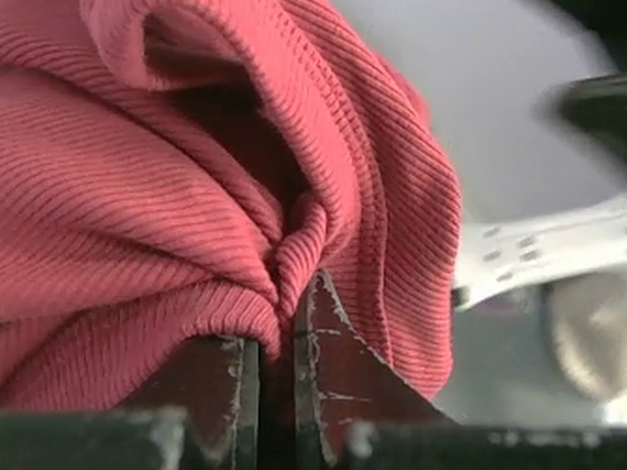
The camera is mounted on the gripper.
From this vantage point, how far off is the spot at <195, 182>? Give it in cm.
11.6 centimetres
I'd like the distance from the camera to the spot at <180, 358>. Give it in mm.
98 millimetres
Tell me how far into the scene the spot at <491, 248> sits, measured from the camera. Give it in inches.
21.7 inches
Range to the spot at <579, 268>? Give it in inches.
22.1 inches
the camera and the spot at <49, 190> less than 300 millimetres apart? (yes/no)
Yes
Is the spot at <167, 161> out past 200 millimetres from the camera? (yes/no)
No
